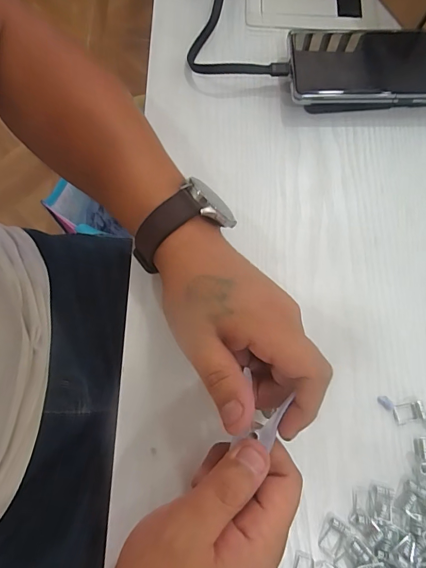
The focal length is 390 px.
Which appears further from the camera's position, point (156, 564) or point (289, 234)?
point (289, 234)

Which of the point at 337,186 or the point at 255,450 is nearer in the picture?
the point at 255,450

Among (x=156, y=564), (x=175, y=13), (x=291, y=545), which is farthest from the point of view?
(x=175, y=13)

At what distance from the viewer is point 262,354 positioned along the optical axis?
0.734 feet

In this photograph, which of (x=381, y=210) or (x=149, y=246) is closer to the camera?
(x=149, y=246)

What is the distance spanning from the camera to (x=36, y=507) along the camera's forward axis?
410mm

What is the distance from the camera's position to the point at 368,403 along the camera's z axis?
29.6cm

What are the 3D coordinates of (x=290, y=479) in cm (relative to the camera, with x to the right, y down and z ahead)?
(4.6, 11.2, 22.2)

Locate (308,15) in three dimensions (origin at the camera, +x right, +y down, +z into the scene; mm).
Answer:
(96, -265, 373)

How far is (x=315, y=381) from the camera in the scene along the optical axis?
0.691 ft

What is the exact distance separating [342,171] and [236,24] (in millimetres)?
180

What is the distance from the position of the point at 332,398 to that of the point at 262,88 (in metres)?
0.28

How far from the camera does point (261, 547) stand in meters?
0.20

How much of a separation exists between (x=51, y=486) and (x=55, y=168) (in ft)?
1.07

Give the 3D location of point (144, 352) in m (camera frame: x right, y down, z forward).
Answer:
(-0.052, 0.054, 0.309)

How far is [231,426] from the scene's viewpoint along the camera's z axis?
0.691ft

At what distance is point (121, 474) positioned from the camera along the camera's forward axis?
0.29m

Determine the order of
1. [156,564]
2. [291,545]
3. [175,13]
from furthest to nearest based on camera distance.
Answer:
[175,13]
[291,545]
[156,564]

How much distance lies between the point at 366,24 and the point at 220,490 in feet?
1.36

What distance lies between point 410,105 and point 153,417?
1.191 feet

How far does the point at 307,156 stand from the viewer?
35.3 centimetres

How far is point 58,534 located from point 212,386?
31.6 cm

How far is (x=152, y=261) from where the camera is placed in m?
0.29
